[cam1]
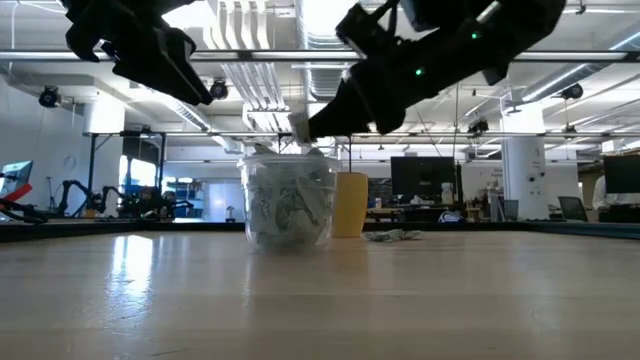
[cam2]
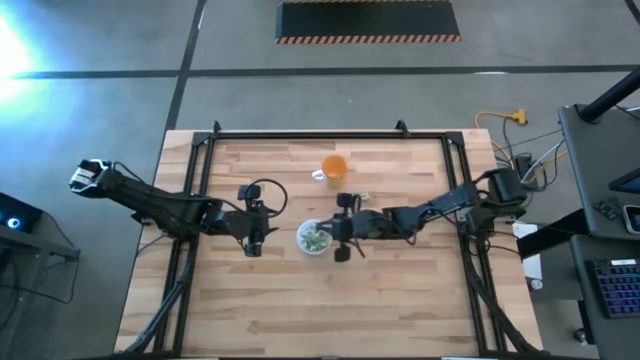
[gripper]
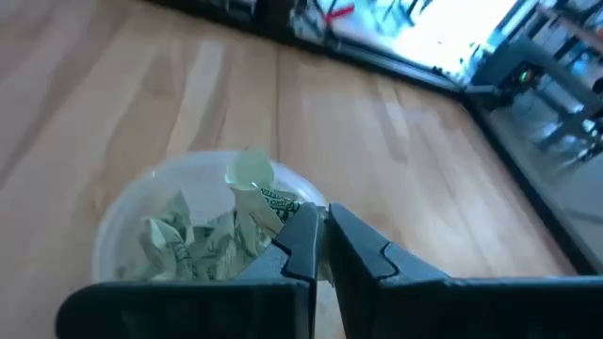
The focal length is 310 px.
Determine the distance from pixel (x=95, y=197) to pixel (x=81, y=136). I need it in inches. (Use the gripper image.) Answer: 2.4
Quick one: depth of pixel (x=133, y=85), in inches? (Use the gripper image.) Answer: 11.6
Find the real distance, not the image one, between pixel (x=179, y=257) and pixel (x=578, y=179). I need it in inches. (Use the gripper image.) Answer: 134.5
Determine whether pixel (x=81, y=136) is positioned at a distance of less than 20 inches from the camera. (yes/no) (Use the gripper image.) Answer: Yes.
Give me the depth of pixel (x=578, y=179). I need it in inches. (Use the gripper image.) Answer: 100.7
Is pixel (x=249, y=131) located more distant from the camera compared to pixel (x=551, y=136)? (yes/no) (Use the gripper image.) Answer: No.
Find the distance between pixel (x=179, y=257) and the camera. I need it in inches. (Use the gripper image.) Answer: 4.9
